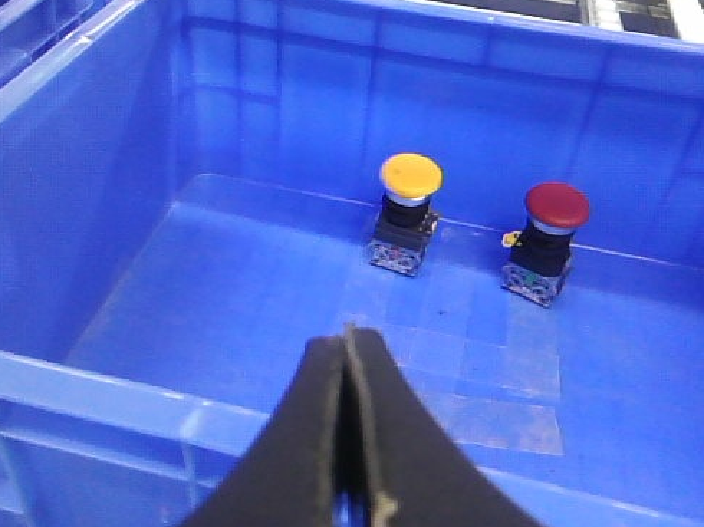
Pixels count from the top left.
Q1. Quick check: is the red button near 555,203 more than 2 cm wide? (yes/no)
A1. yes

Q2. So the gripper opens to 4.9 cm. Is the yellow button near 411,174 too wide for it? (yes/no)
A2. no

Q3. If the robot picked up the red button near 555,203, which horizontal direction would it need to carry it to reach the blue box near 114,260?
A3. left

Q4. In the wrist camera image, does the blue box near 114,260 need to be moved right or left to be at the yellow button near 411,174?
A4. right

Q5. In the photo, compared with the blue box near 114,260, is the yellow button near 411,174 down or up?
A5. up

